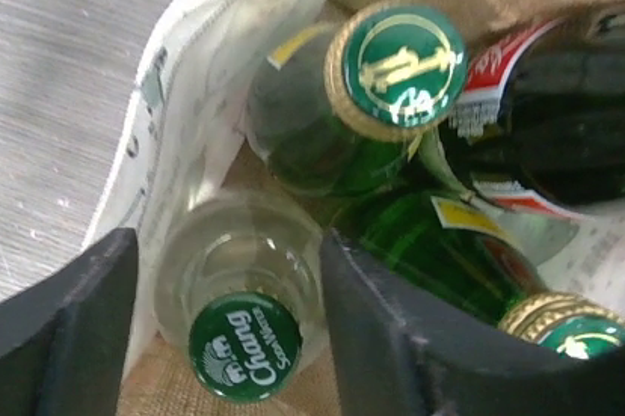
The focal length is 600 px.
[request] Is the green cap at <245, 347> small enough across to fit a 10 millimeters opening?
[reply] no
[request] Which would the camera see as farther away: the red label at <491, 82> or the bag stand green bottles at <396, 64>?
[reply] red label
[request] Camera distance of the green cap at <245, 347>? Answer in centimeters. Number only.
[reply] 13.6
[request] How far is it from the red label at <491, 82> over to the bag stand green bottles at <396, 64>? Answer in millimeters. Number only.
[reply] 65
